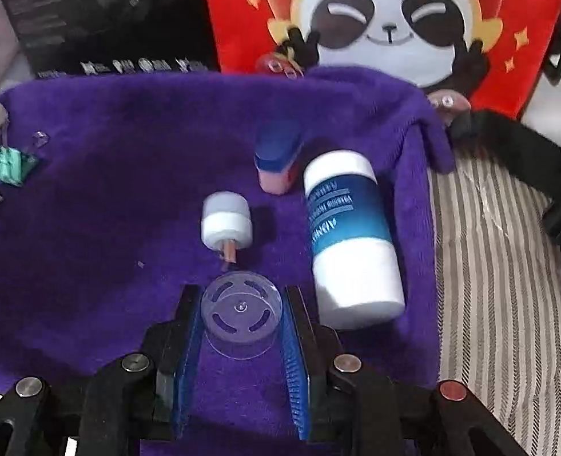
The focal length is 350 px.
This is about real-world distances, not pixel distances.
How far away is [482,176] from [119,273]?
22.7 cm

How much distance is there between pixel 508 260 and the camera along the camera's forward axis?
17.1 cm

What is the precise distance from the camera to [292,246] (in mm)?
174

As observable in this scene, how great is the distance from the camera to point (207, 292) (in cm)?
11.5

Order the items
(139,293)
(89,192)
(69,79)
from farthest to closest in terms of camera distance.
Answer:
(69,79) > (89,192) > (139,293)

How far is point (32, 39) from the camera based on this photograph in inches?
9.08

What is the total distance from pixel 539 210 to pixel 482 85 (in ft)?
0.296

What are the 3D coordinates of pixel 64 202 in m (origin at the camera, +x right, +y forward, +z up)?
(-0.136, 0.193, 0.015)

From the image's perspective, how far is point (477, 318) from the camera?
0.508 ft

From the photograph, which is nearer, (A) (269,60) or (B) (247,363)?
(B) (247,363)

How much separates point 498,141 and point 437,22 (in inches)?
3.39

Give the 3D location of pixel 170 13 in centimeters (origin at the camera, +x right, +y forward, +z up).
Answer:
(-7.6, 21.0, 15.4)

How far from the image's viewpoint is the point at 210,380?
139 mm

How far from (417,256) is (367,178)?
0.135 feet

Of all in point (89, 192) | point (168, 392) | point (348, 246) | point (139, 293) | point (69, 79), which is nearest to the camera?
point (168, 392)

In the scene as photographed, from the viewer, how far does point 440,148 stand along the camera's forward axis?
0.615 feet

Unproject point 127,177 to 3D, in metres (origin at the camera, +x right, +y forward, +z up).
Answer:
(-0.094, 0.201, 0.031)

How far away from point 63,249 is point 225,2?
18.0 cm

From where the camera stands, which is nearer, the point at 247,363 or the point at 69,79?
the point at 247,363

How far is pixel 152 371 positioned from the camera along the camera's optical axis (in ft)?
0.241

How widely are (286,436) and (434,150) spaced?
0.550ft

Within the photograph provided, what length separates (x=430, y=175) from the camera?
0.204m
